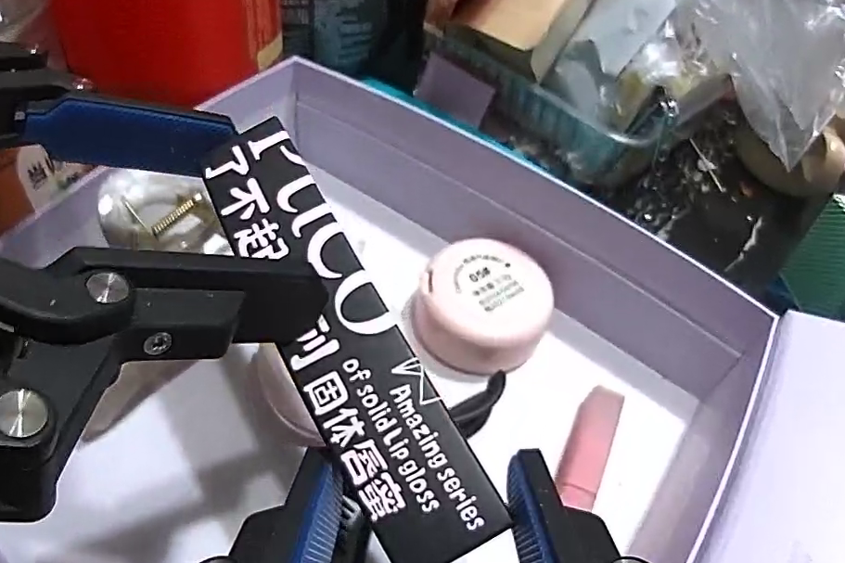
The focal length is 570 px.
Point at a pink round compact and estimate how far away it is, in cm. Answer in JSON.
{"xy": [484, 300], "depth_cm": 19.9}
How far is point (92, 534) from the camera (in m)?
0.155
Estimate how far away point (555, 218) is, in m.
0.202
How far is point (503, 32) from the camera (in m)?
0.247
